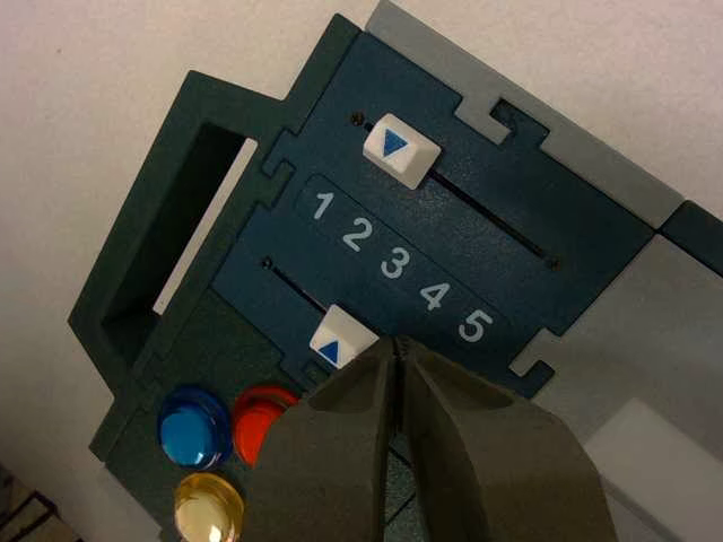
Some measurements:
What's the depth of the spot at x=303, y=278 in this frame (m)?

0.159 metres

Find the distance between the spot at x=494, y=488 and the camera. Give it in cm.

6.9 centimetres

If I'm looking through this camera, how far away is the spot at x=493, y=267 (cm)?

13.7 centimetres

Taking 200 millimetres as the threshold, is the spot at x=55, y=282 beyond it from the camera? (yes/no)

yes

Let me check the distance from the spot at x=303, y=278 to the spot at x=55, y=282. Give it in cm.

24.7 centimetres

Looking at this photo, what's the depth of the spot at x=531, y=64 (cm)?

20.6 centimetres

